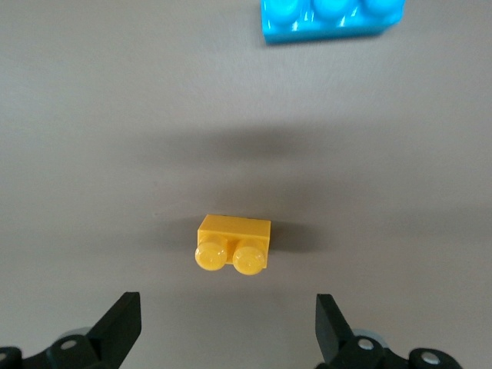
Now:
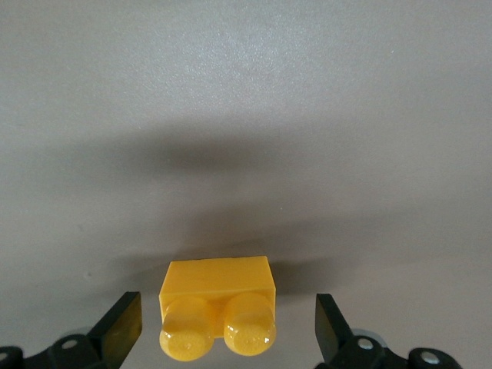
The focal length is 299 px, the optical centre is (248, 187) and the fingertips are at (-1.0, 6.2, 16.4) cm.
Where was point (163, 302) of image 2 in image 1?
[199, 234]
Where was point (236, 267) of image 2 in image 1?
[248, 223]
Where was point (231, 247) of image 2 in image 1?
[247, 211]
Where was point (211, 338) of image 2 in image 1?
[224, 259]
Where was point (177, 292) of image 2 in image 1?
[208, 230]
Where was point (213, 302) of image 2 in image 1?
[229, 241]
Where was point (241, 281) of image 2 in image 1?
[249, 231]
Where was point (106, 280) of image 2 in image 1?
[166, 219]
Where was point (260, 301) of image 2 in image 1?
[258, 244]
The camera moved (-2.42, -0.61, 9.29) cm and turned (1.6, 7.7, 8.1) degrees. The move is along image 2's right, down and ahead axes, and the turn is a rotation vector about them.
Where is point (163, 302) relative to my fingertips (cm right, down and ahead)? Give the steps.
In image 1: (199, 234)
Lens distortion: small
Corrected for the turn = (199, 234) rotated by (-1.6, -7.7, -8.1) degrees = (164, 254)
Disparity in y = 254 - 302 = -48 px
Pixels from centre = 254 - 187 = 67 px
Depth = (focal length · move down - pixels from centre · move ahead) / disparity = (299 · (-0.61) - 67 · 9.29) / (-48) = (-182.39 - 622.43) / (-48) = -804.82 / (-48) = 16.8 cm
Right of the camera = (x - centre x) · depth / focal length = (163 - 248) · 16.8 / 299 = -4.8 cm
Down from the camera = (y - centre y) · depth / focal length = (302 - 187) · 16.8 / 299 = 6.5 cm
From the fingertips = (right, down, depth) - fingertips = (-4.8, 6.5, 16.8) - (-1.0, 6.2, 16.4) = (-3.8, 0.3, 0.4) cm
Is that point where the fingertips would close? maybe
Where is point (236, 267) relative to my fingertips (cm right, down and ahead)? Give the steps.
In image 1: (248, 223)
Lens distortion: small
Corrected for the turn = (248, 223) rotated by (-1.6, -7.7, -8.1) degrees = (213, 234)
Disparity in y = 234 - 267 = -33 px
Pixels from centre = 234 - 187 = 47 px
Depth = (focal length · move down - pixels from centre · move ahead) / disparity = (299 · (-0.61) - 47 · 9.29) / (-33) = (-182.39 - 436.63) / (-33) = -619.02 / (-33) = 18.8 cm
Right of the camera = (x - centre x) · depth / focal length = (236 - 248) · 18.8 / 299 = -0.8 cm
Down from the camera = (y - centre y) · depth / focal length = (267 - 187) · 18.8 / 299 = 5.0 cm
From the fingertips = (right, down, depth) - fingertips = (-0.8, 5.0, 18.8) - (-1.0, 6.2, 16.4) = (0.2, -1.2, 2.4) cm
Is that point where the fingertips would close? no
